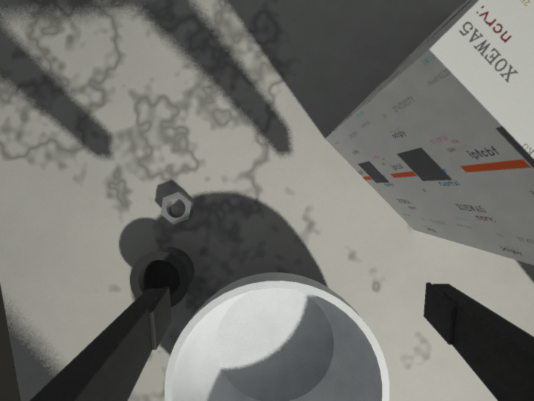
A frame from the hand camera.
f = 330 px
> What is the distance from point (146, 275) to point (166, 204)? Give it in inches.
approx. 1.6 inches
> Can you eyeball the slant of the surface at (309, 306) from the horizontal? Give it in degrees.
approx. 0°
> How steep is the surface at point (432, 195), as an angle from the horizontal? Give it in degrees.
approx. 90°
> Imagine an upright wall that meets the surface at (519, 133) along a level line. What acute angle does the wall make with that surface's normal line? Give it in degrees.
approx. 0°
